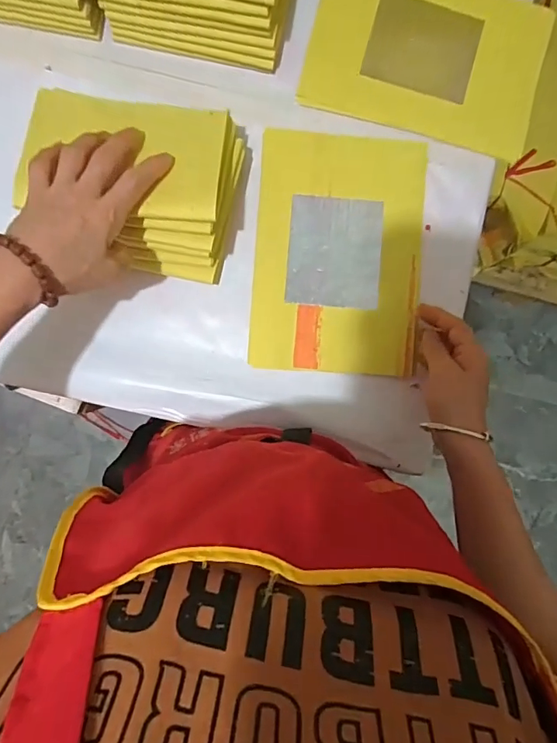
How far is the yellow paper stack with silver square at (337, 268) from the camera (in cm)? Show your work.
Endpoints: (347, 136), (330, 372)
Physical size: about 22.9 cm
Size in pixels = sqrt((347 - 330)^2 + (372 - 136)^2) = 237 px
Focal length: about 470 px
Depth = focal length * physical size / size in pixels = 470 * 22.9 / 237 = 45.4 cm
